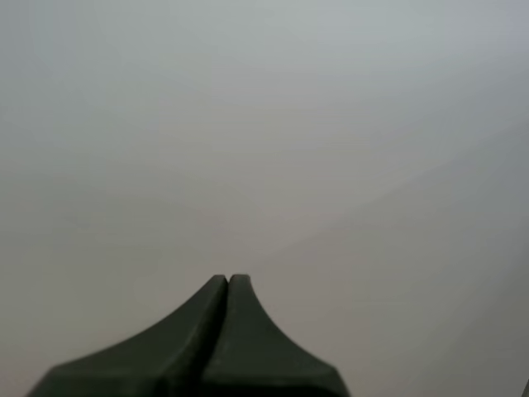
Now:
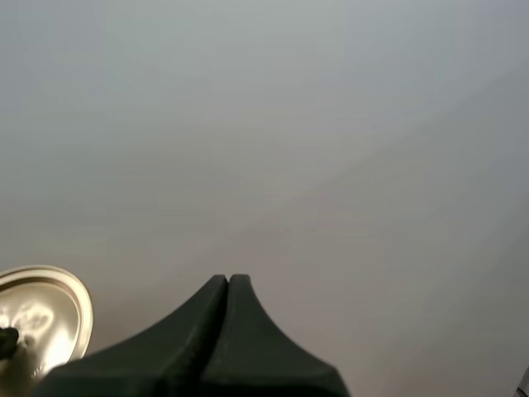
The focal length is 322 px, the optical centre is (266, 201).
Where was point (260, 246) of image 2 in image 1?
hidden
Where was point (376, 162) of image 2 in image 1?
[357, 221]
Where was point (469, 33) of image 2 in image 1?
[439, 113]
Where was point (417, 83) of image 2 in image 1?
[394, 152]
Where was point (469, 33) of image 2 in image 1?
[440, 113]
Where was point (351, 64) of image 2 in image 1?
[336, 132]
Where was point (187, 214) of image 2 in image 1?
[172, 261]
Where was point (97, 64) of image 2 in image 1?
[100, 115]
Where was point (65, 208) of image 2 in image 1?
[50, 248]
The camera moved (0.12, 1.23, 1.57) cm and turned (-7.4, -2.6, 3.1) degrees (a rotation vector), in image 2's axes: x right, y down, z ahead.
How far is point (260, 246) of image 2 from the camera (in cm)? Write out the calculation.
In image 1: hidden, so can't triangulate
Depth ≈ 41.2 cm
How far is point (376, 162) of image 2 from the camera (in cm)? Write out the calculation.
In image 1: (357, 221)
Lens distortion: small
Without the rotation = (357, 221) rotated by (7.4, 2.6, -3.1) degrees = (373, 174)
Shift in y = 174 - 162 = 12 px
Pixels from centre = 174 - 201 = -27 px
Depth = (focal length * move down - pixels from centre * move ahead) / shift = (322 * 1.23 - (-27) * 1.57) / 12 = (396.06 - (-42.39)) / 12 = 438.45 / 12 = 36.5 cm
